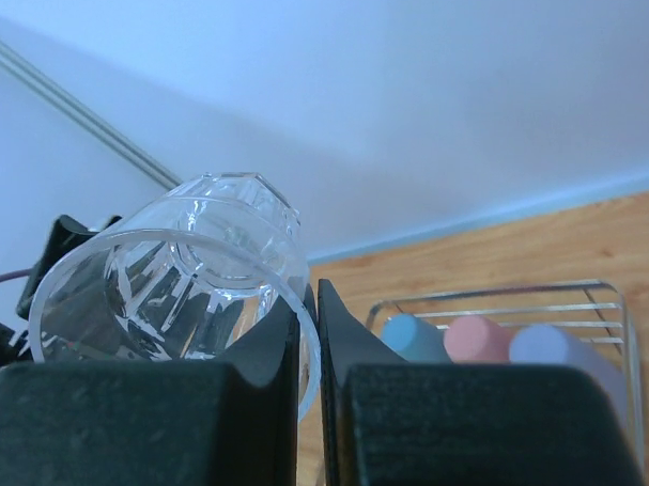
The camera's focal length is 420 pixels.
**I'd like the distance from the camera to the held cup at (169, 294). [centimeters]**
17.9 centimeters

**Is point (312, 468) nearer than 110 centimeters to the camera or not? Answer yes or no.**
yes

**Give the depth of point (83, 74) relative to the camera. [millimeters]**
748 millimeters

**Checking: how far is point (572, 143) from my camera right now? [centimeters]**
54.5 centimeters

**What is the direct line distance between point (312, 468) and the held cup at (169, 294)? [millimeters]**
569 millimeters

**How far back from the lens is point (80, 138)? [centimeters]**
84.1 centimeters

